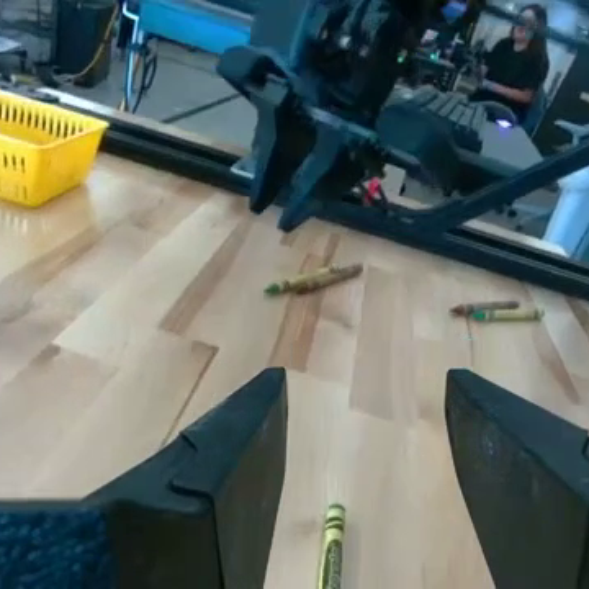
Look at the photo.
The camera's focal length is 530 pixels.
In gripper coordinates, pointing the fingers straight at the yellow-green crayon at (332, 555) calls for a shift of 0.5 cm left and 12.3 cm down.
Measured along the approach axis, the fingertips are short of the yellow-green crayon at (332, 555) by 7.7 cm.
